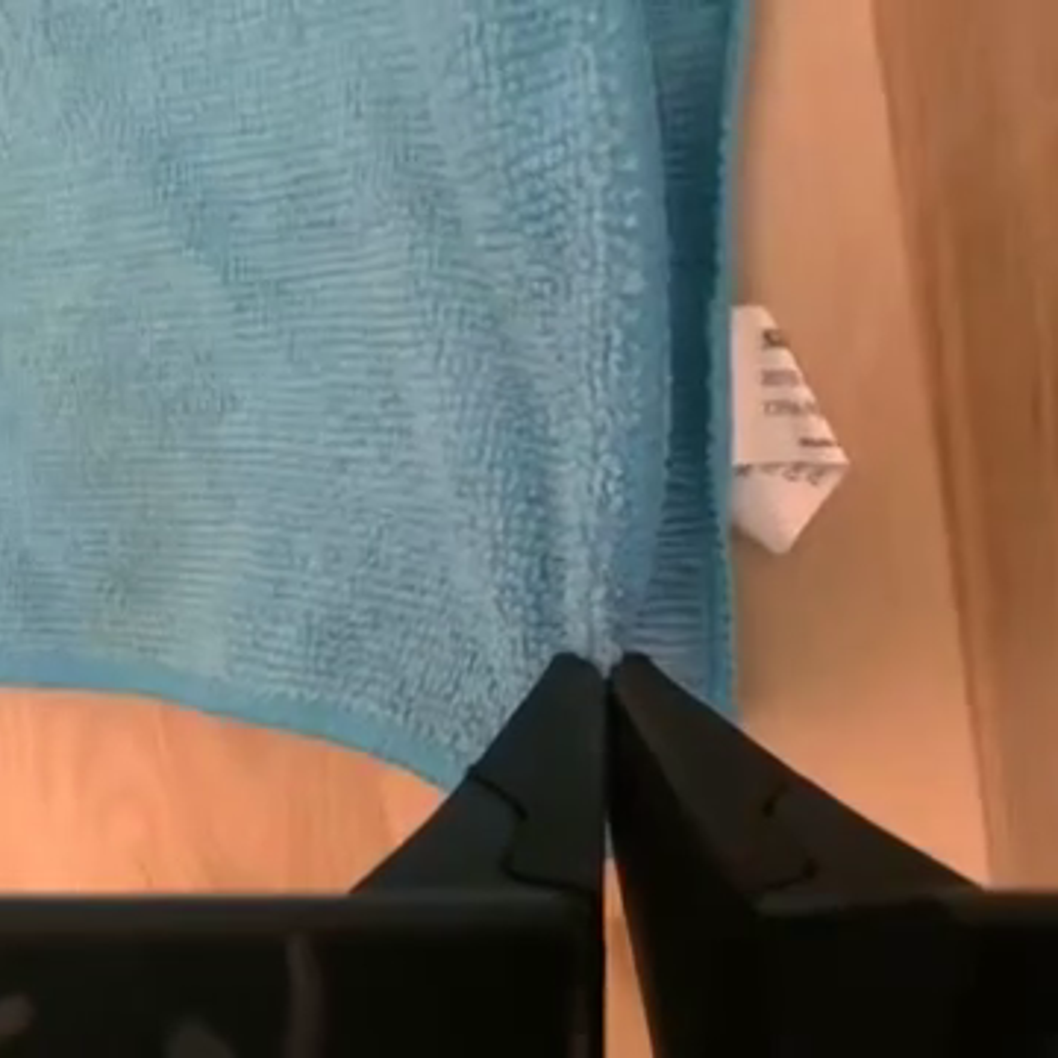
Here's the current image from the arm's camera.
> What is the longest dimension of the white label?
2.7 cm.
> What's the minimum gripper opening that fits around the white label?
1.3 cm.
